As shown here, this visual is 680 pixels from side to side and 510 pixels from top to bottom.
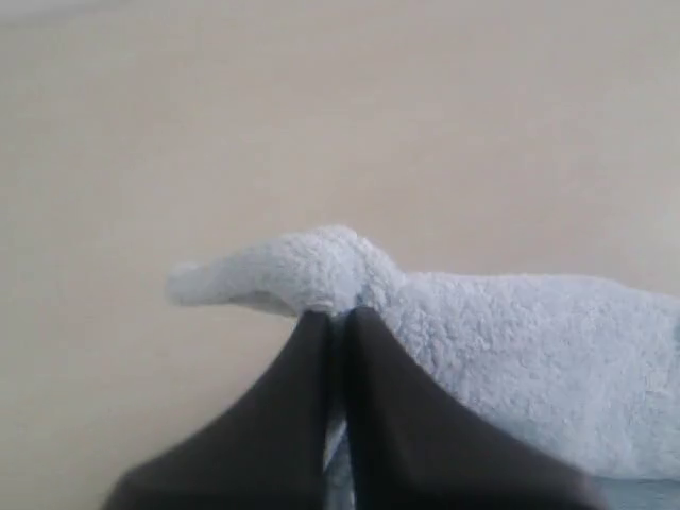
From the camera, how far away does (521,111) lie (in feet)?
1.209

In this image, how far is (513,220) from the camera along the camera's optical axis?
0.337 meters

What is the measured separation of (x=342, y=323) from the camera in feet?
0.377

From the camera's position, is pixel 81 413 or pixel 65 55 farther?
pixel 65 55

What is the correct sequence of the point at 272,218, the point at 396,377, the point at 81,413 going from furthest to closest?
the point at 272,218, the point at 81,413, the point at 396,377

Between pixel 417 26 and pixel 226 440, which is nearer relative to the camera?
pixel 226 440

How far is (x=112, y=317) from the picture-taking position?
280 mm

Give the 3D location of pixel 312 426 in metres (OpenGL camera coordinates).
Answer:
(-0.003, -0.026, -0.070)

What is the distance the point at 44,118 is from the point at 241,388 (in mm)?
197

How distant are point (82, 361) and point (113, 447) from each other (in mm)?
46

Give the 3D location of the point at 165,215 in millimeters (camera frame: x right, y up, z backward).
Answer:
(-100, 9, -304)

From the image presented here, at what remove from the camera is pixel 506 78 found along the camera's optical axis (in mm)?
376

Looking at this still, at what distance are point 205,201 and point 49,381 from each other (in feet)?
0.404

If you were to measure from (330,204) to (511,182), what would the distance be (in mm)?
123

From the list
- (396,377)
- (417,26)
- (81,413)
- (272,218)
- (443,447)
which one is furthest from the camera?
(417,26)

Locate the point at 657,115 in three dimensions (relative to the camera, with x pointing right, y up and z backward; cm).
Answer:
(23.2, 8.4, -38.5)

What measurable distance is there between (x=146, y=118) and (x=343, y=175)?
0.414ft

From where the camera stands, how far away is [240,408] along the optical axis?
0.244 feet

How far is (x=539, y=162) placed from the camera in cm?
35.6

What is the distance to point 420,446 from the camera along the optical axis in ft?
0.206

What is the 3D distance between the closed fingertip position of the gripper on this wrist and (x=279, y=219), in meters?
0.200

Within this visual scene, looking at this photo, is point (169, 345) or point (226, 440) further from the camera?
point (169, 345)

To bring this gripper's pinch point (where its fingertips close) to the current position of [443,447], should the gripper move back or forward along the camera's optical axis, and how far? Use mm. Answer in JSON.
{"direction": "back", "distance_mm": 57}

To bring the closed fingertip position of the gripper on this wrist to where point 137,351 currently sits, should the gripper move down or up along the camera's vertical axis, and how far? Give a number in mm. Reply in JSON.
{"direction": "down", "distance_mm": 31}

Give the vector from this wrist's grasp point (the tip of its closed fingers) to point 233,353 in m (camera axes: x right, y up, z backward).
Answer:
(-0.058, -0.034, -0.163)

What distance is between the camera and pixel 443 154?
1.137ft

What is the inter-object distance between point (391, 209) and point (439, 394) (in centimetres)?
25.0
